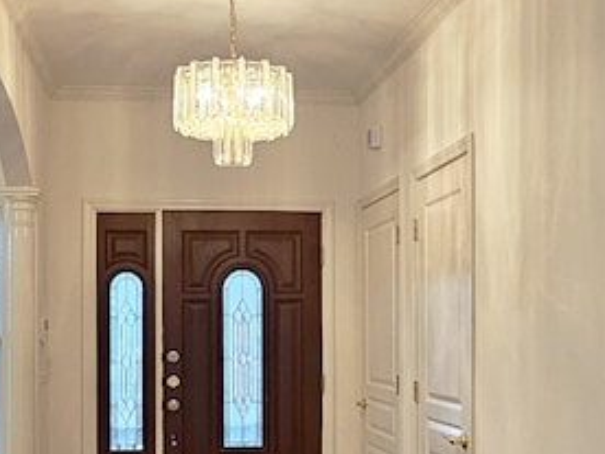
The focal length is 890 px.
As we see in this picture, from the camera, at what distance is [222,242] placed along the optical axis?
18.0 feet

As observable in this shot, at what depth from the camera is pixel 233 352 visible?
545 centimetres

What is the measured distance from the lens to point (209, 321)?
5.42 metres

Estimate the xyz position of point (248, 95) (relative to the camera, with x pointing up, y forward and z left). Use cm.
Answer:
(52, 361, 22)

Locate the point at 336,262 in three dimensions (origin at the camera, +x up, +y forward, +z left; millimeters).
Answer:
(-228, 5613, -211)

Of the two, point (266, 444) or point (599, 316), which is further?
point (266, 444)

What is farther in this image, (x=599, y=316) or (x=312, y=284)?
(x=312, y=284)

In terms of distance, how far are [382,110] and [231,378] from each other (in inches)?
72.5

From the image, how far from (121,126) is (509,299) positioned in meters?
3.01

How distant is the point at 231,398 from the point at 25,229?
1651 mm

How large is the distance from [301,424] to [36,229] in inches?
79.4

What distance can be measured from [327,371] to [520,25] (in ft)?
9.44

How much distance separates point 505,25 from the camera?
3.36 meters

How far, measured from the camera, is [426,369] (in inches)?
165

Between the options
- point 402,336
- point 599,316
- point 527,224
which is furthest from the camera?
point 402,336

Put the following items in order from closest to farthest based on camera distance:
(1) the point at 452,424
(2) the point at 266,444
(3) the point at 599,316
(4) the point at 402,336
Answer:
(3) the point at 599,316, (1) the point at 452,424, (4) the point at 402,336, (2) the point at 266,444

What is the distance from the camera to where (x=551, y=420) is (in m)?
2.83

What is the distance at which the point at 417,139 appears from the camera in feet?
14.6

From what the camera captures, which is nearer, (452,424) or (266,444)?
(452,424)

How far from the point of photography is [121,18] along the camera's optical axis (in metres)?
4.19

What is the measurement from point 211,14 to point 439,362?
6.20 feet

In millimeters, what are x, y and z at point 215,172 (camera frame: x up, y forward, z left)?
(330, 5533, 538)

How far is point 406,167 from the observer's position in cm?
461
